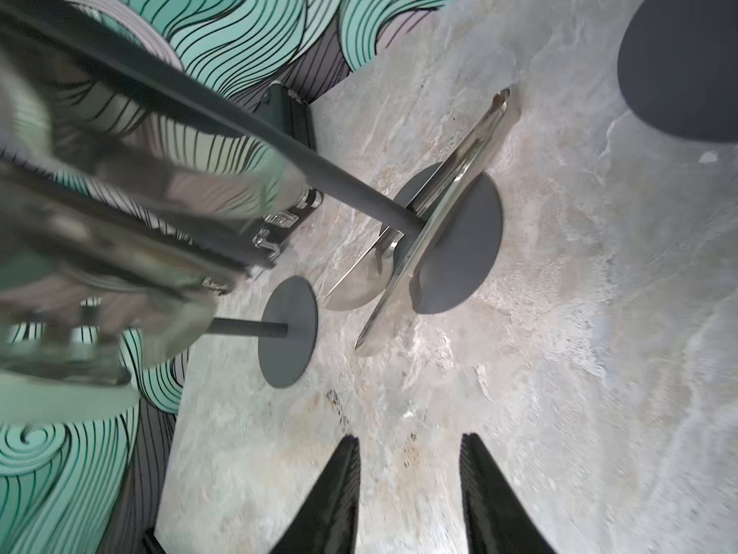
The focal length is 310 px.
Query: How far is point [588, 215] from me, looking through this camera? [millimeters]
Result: Roughly 207 millimetres.
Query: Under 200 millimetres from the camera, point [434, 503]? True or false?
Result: False
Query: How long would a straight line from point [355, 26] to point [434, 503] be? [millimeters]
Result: Around 530 millimetres, point to point.
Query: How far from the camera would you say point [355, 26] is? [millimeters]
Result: Somewhere near 432 millimetres.
